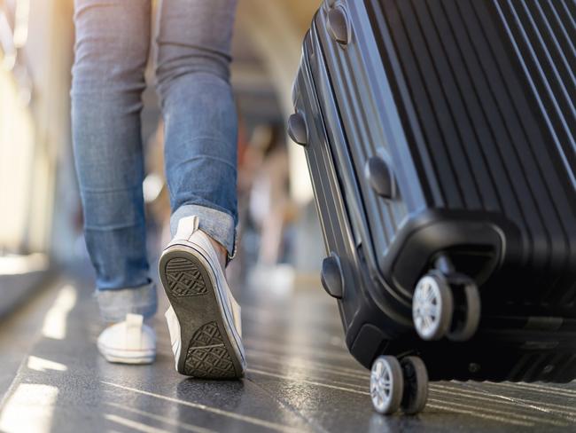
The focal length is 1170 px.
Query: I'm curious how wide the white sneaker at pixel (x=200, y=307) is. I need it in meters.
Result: 0.113 m.
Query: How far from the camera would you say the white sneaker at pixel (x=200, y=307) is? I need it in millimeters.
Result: 1892 mm.
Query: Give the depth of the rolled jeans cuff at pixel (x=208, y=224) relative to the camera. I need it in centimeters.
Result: 194.8 cm.
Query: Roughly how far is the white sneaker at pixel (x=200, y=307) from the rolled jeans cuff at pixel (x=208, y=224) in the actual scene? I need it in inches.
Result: 5.8 in.
